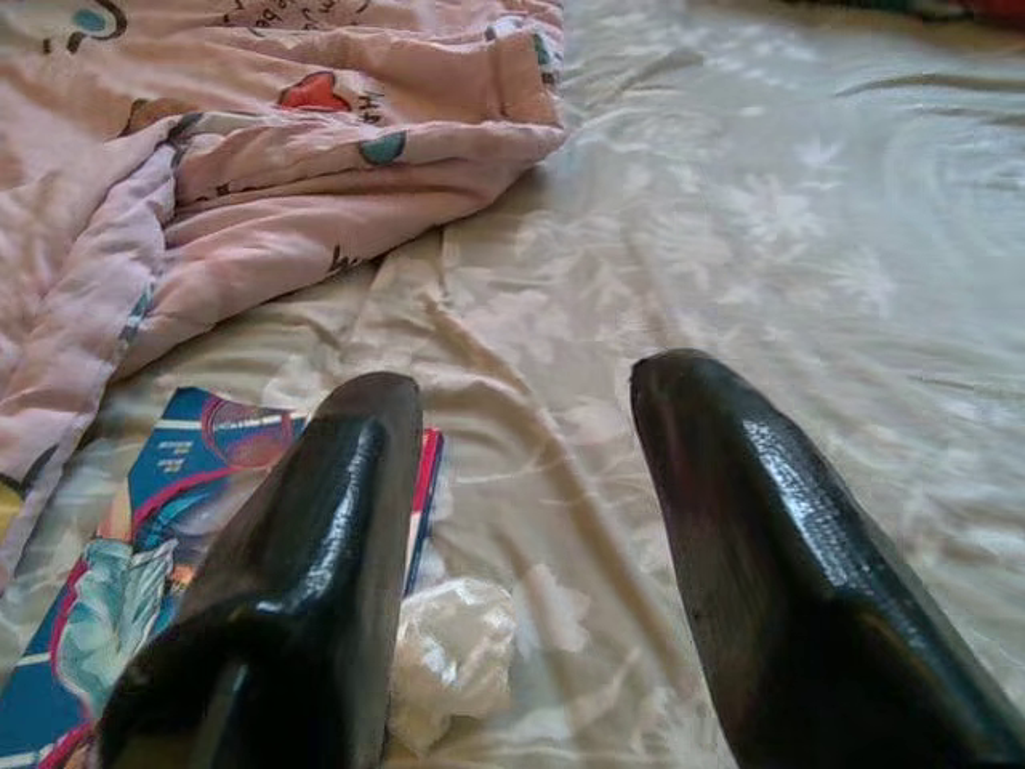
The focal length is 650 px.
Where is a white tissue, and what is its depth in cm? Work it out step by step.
Position in the image: (457, 625)
Edges: (446, 732), (460, 578)
Size in the image = √((460 - 446)² + (732 - 578)²) = 155 px
Real size ≈ 6.4 cm
Distance from the camera = focal length · real size / size in the image = 650 · 6.4 / 155 = 26.8 cm
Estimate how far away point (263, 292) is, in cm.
41.0
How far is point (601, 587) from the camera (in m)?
0.312
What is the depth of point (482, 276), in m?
0.457
